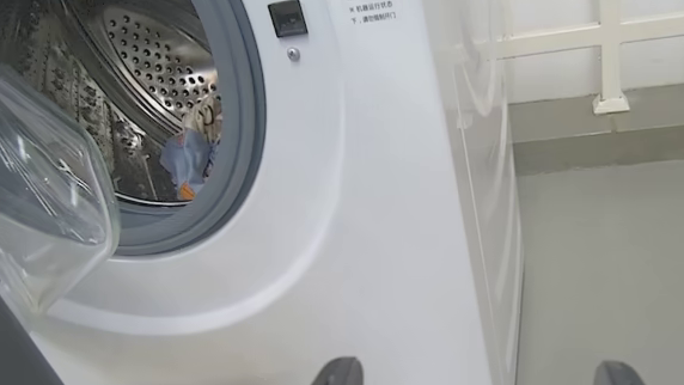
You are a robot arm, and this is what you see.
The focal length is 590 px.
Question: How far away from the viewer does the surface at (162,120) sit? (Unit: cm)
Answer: roughly 79.9 centimeters

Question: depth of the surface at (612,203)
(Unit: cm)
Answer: roughly 98.5 centimeters

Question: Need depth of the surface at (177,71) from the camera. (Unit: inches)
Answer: roughly 30.7 inches

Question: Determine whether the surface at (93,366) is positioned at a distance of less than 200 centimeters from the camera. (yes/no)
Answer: yes

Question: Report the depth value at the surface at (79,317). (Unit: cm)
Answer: roughly 59.5 centimeters

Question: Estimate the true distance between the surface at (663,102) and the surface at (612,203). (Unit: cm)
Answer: roughly 31.6 centimeters

